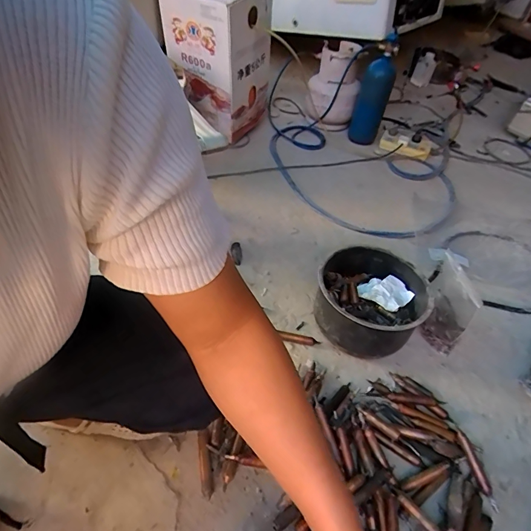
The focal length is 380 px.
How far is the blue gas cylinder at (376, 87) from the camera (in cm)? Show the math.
Edges: (394, 30), (356, 143)
Actual span ~ 44.4 cm
Span in the image = sqrt((394 - 356)**2 + (143 - 30)**2) = 119 px
Distance from the camera = focal length * actual span / span in the image = 380 * 44.4 / 119 = 141.8 cm
